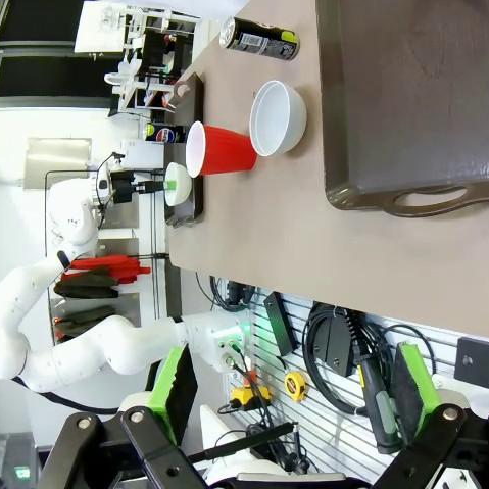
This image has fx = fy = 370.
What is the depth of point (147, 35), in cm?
309.2
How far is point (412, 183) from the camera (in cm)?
37.0
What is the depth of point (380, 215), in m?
0.416
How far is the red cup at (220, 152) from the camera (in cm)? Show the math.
Actual size ≈ 7.6 cm
Opposite edges: (217, 128), (223, 172)
Size in the image = √((223 - 217)² + (172 - 128)²) = 44 px
Depth = focal length × actual size / size in the image = 370 × 7.6 / 44 = 63.9 cm
